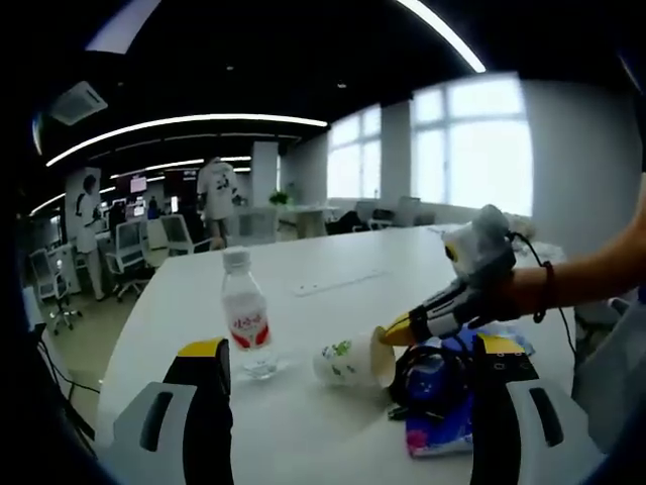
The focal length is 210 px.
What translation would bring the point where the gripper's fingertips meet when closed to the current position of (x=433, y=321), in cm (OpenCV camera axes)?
(9.4, 2.4, 7.4)

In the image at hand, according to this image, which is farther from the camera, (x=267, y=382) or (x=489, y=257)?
(x=267, y=382)

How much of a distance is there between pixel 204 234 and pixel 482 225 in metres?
2.47

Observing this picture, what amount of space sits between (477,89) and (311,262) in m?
2.85

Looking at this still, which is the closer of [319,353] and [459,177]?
[319,353]

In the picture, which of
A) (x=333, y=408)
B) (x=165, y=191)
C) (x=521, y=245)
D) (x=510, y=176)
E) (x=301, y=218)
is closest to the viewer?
(x=333, y=408)

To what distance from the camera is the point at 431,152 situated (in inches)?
99.96

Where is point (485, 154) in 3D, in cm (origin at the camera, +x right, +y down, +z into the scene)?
(162.9, -110.4, 192.6)

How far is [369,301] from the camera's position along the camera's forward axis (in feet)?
1.55

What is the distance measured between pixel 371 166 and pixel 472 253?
3.67m

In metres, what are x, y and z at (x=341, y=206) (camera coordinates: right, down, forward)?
(-0.062, -0.852, 4.256)

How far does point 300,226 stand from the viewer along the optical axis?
12.519ft

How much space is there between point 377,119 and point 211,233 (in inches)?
124.95

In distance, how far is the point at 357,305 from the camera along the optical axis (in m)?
0.45

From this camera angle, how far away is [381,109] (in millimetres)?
3084

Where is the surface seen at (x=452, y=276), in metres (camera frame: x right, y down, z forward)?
(0.340, 0.086, 0.614)

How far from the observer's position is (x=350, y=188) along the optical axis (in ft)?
13.39

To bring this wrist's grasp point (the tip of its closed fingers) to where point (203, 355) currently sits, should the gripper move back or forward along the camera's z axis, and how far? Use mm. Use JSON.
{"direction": "back", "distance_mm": 49}

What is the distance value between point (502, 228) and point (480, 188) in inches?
97.37

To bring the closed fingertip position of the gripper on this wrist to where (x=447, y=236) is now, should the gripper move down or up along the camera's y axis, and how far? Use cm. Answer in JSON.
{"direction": "up", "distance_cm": 6.4}

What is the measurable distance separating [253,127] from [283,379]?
17.820ft

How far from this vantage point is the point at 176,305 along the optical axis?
1.270 ft

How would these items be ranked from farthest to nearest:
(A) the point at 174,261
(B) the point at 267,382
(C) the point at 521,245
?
(C) the point at 521,245 → (A) the point at 174,261 → (B) the point at 267,382

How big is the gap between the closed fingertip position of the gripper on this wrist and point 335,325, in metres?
0.27

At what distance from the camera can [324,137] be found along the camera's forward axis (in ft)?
14.98

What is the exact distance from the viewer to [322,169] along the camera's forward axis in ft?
15.56

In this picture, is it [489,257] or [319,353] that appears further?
[319,353]
